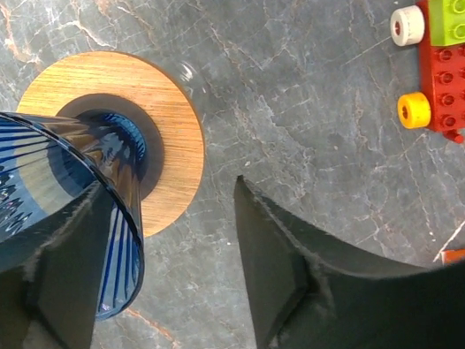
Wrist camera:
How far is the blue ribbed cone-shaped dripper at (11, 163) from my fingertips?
About 7.7 centimeters
